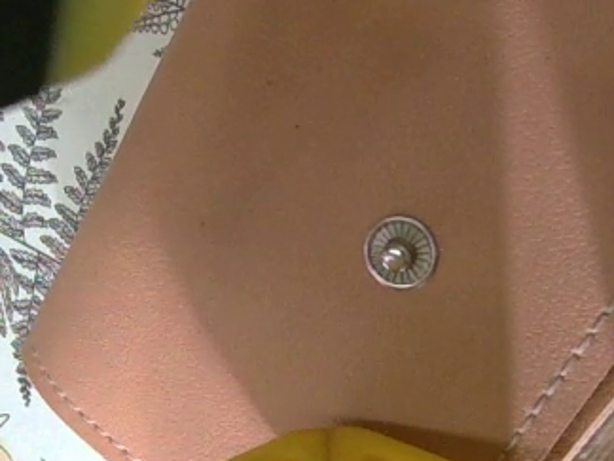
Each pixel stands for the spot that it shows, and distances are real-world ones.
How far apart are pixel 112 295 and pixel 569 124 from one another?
0.066 meters

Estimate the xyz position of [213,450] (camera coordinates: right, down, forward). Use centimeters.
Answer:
(-1.3, 3.0, 10.2)

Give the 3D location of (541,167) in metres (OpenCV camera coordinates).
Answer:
(0.026, -0.007, 0.081)

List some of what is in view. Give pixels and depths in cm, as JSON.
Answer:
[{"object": "folded salmon-brown card holder", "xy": [467, 73], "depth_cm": 8.3}]

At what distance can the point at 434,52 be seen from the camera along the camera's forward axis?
8.5 centimetres

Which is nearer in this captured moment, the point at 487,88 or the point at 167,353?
the point at 487,88

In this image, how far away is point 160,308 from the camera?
10.4 cm

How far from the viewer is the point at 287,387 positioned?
0.097 m

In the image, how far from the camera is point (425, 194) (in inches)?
3.42

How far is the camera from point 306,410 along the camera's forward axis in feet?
0.314

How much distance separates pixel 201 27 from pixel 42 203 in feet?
0.202

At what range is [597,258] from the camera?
0.263 feet

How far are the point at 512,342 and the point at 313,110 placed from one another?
0.036 m

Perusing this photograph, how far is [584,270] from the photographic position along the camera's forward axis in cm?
8.1

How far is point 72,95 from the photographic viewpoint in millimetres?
138

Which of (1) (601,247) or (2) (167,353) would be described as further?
(2) (167,353)

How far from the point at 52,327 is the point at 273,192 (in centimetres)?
4.3
